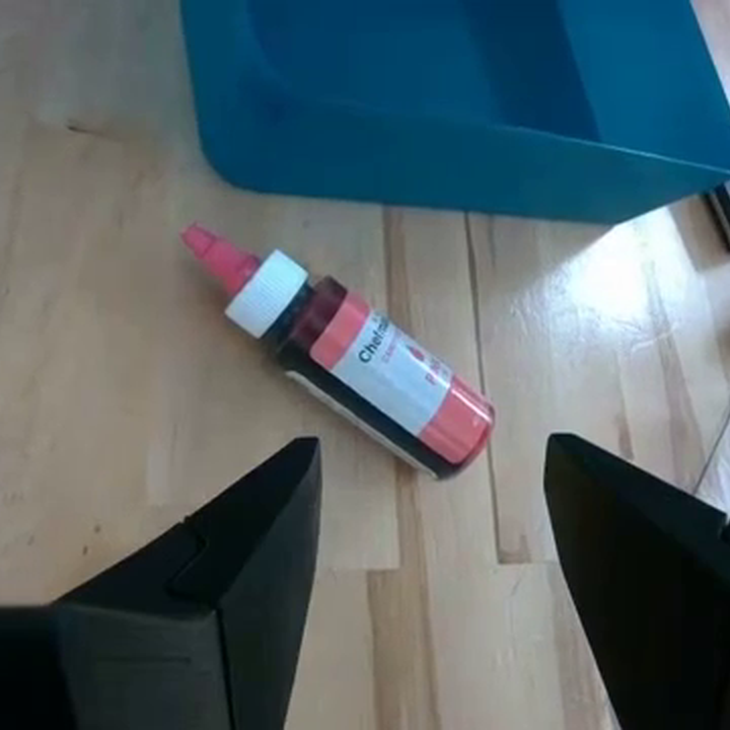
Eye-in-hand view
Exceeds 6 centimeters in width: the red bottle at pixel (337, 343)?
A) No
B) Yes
A)
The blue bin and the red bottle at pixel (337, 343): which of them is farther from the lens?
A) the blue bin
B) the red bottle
A)
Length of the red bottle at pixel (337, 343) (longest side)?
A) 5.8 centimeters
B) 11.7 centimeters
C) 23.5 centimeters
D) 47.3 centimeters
B)
